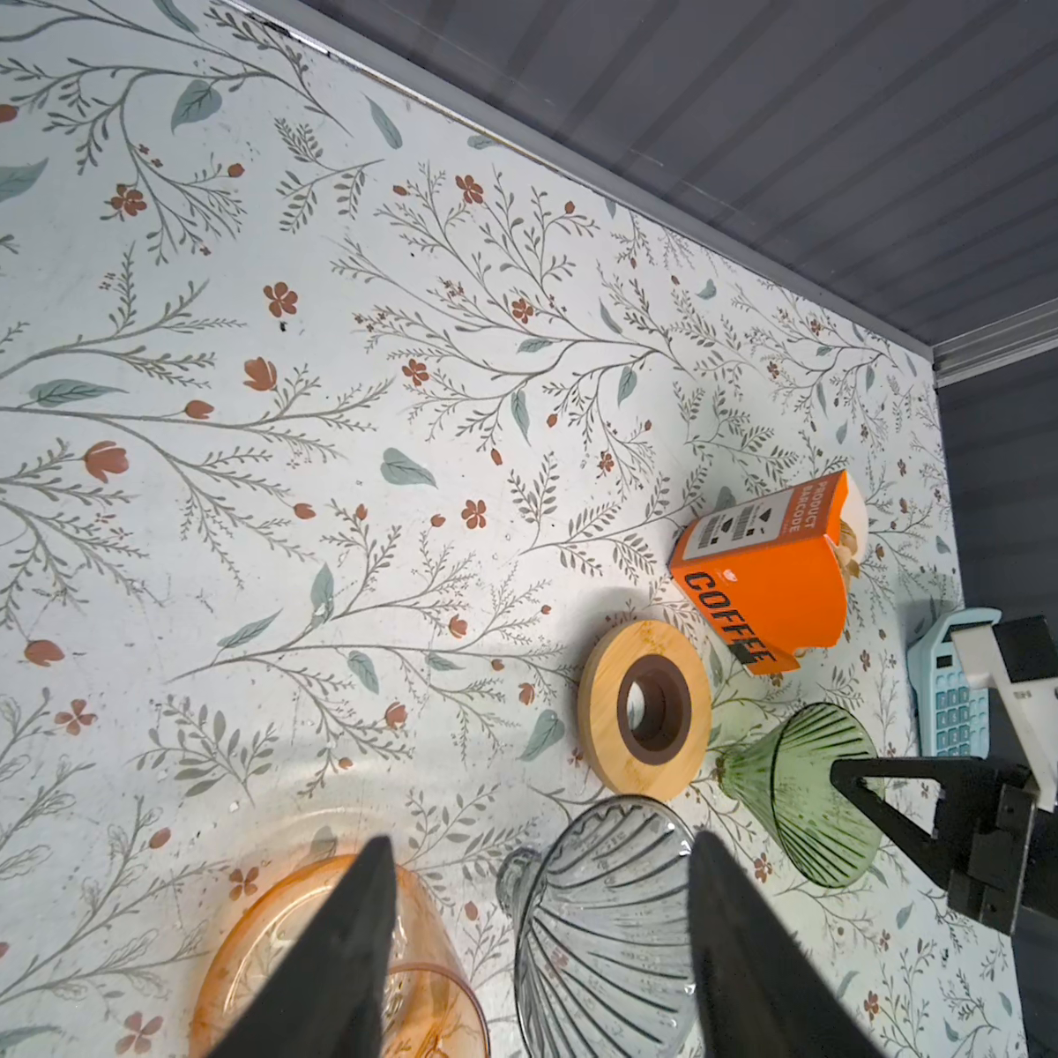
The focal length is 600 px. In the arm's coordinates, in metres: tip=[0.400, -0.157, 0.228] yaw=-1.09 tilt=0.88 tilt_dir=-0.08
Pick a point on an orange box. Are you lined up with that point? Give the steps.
Orange box: pixel (764, 560)
Spot straight below the gripper: (279, 756)
Gap right in the image ≈ 0.252 m
Gap up in the image ≈ 0.096 m
Image right, in the arm's axes = (cos(yaw), sin(yaw)) = (cos(-1.09), sin(-1.09)) = (0.462, -0.887)
Image up, in the arm's axes = (-sin(yaw), cos(yaw)) = (0.887, 0.462)
Move = gap right × image right + gap up × image up = 0.252 × (0.462, -0.887) + 0.096 × (0.887, 0.462) = (0.202, -0.179) m
New position = tip + move = (0.400, -0.157) + (0.202, -0.179) = (0.602, -0.336) m
Distance to move = √(0.202² + (-0.179)²) = 0.270 m
Lined up (within 0.02 m)? 0.270 ≥ 0.02, so no
